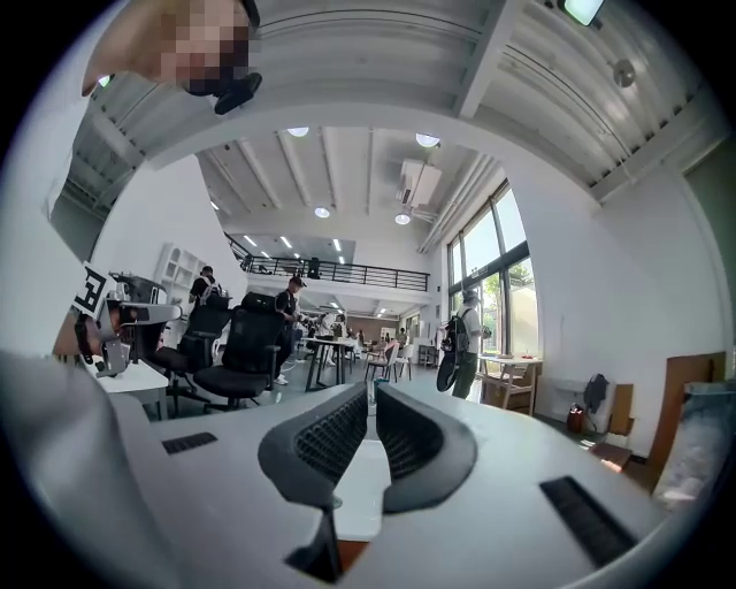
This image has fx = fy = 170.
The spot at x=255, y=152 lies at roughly 14.9 feet from the camera.
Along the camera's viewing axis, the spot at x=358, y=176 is 18.9 feet out.
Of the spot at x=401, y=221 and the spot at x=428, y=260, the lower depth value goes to the spot at x=401, y=221.
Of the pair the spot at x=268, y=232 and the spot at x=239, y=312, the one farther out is the spot at x=268, y=232.
